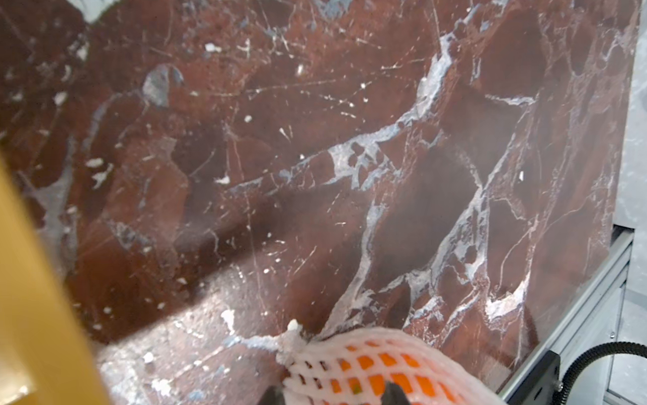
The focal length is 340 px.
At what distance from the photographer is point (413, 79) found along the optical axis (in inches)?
6.10

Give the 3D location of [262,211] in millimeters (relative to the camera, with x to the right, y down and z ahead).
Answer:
(-22, 3, 125)

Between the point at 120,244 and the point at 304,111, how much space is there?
7.3 cm

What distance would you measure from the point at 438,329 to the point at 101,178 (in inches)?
7.67

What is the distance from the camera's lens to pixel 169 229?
108mm

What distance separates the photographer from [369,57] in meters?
0.139

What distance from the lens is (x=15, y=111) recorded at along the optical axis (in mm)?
83

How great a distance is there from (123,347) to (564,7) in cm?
29.5

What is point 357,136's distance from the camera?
0.469ft

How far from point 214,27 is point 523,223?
24.1 centimetres

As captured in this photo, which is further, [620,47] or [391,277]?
[620,47]

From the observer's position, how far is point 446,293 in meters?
0.207

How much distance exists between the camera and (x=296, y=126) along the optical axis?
0.126 m

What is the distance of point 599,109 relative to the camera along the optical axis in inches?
11.30

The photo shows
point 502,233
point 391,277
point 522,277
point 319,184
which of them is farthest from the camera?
point 522,277

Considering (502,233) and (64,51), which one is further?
(502,233)

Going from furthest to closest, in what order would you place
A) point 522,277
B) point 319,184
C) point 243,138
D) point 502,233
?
point 522,277
point 502,233
point 319,184
point 243,138

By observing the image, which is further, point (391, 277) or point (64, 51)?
point (391, 277)

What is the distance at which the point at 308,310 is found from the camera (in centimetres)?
14.7

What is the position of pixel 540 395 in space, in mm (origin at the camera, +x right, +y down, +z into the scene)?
(210, 175, 317)

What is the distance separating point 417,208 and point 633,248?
1.486 feet

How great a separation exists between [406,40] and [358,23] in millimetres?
27

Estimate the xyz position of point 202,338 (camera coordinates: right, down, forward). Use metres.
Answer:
(-0.043, 0.046, 0.121)
